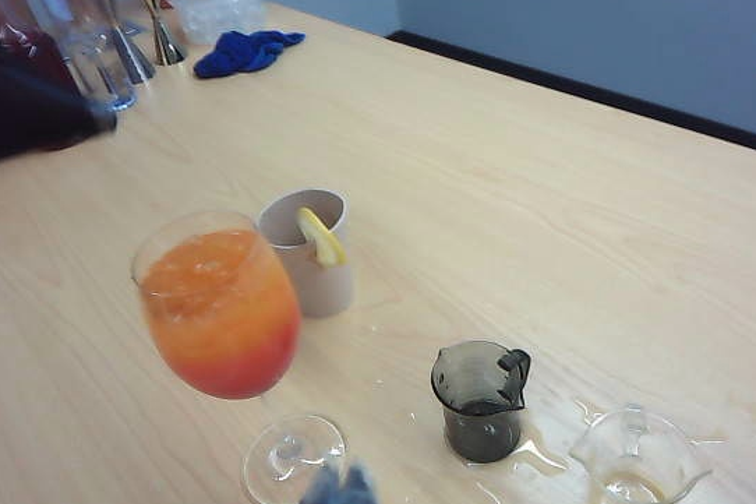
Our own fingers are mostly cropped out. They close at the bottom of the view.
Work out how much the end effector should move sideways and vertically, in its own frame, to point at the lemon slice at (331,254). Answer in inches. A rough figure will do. left by 2 inches and down by 7 inches
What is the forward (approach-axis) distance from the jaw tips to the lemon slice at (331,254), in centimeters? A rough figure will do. 34 centimeters
